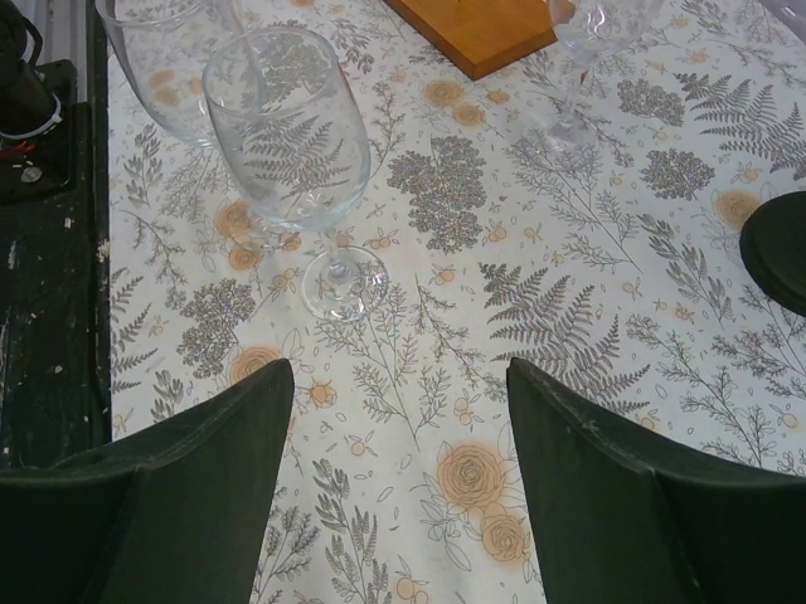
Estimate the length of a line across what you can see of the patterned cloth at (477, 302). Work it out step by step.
Actual span ≈ 51.6 cm
Edges: (112, 302), (771, 302)
Apparent span = 771 - 112 = 659 px
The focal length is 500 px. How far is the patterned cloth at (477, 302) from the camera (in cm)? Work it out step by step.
Depth = focal length × actual span / apparent span = 500 × 51.6 / 659 = 39.2 cm
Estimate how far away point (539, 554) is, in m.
0.116
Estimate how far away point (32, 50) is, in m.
0.488
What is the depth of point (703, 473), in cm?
6.6
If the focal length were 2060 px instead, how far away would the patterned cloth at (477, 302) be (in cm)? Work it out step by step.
Depth = focal length × actual span / apparent span = 2060 × 51.6 / 659 = 161.3 cm
